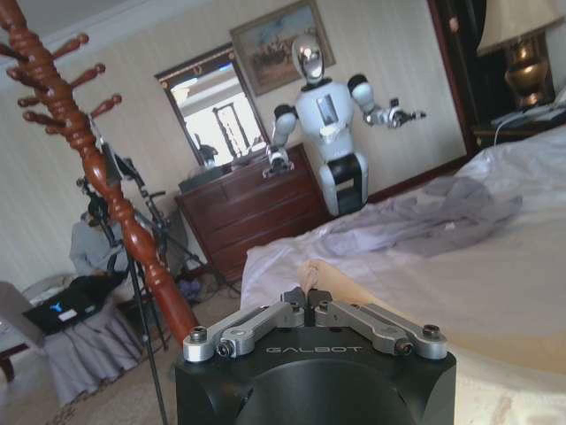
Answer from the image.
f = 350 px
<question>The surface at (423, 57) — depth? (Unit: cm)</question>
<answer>324.8 centimeters</answer>
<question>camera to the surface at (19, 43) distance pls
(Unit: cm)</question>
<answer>91.4 centimeters</answer>
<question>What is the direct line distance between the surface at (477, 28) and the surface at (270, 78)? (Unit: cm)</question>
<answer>186.5 centimeters</answer>
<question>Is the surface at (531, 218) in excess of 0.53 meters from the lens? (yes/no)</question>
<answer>yes</answer>
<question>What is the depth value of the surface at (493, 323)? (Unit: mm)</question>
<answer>657 millimeters</answer>
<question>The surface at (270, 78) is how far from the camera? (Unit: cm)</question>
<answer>318.4 centimeters</answer>
